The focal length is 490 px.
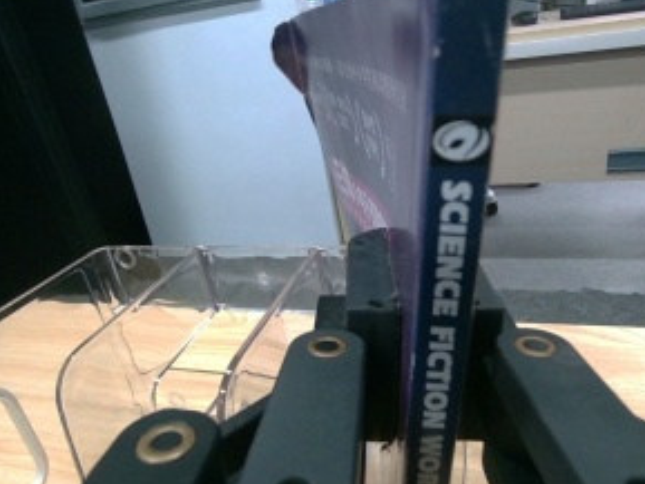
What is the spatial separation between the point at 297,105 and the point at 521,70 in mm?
631

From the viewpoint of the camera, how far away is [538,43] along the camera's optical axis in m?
1.157

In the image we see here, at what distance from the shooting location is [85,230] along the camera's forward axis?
1.529 meters

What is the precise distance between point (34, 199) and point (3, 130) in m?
0.206

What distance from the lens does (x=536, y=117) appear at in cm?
125.7

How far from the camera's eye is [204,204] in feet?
5.593

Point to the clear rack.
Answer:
(168, 306)

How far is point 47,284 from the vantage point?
30.3 centimetres

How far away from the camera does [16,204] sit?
4.838 feet

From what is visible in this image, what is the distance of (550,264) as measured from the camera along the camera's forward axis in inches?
60.18

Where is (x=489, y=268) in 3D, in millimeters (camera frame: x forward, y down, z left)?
(1576, 89, -559)

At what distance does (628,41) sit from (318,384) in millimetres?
1350

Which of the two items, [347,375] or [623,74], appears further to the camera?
[623,74]

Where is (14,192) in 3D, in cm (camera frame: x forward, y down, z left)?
(146.8, -14.2, 88.2)

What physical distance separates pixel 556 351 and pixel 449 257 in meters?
0.027

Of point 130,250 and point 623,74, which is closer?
point 130,250

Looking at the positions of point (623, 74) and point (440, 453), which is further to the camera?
point (623, 74)

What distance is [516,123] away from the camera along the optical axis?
1.284 metres
